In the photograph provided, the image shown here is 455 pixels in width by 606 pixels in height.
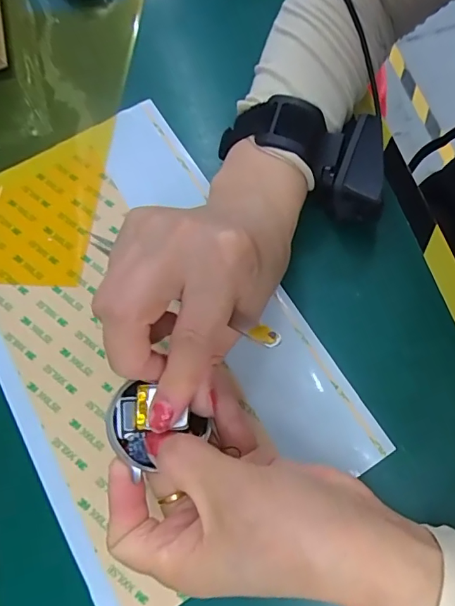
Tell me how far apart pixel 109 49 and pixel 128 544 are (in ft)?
1.46

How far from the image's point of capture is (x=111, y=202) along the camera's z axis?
33.7 cm

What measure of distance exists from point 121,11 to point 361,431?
40.7 cm

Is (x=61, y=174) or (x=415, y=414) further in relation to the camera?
(x=61, y=174)

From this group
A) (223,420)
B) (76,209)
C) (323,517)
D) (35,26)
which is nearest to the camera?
(323,517)

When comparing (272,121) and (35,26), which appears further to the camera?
(35,26)

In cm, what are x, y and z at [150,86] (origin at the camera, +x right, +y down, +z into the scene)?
(-5.3, -16.1, 36.8)

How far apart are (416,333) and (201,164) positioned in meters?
0.19

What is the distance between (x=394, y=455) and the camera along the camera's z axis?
0.800 ft

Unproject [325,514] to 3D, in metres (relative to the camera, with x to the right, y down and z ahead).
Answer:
(0.038, 0.081, 0.173)

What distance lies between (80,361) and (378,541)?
199mm

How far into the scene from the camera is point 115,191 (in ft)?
1.12

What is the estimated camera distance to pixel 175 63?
37.7cm

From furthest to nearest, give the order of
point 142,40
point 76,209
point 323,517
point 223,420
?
point 142,40 → point 76,209 → point 223,420 → point 323,517

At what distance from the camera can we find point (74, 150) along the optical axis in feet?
1.18

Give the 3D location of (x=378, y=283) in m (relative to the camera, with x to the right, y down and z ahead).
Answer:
(0.096, -0.012, 0.282)

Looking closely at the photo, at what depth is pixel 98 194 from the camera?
340 mm

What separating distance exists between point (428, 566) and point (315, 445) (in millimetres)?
93

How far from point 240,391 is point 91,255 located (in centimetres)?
13.3

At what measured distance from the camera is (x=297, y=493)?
0.18 meters

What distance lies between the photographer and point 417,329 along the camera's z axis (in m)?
0.27

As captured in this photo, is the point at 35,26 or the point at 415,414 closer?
the point at 415,414

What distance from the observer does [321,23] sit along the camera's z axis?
0.28m
